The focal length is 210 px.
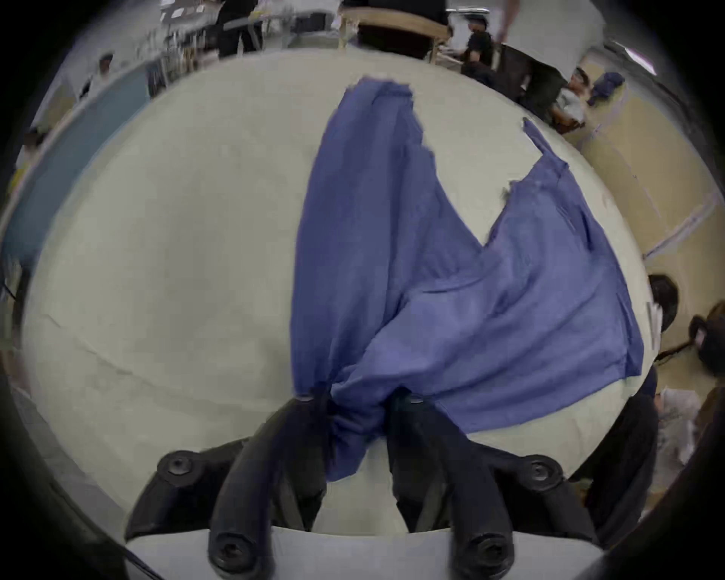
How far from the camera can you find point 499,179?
177mm

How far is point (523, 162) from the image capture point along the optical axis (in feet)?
0.684

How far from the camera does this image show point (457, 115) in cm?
21.5

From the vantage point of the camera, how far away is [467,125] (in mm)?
208

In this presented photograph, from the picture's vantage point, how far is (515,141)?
234 millimetres

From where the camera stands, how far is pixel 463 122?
0.210 m
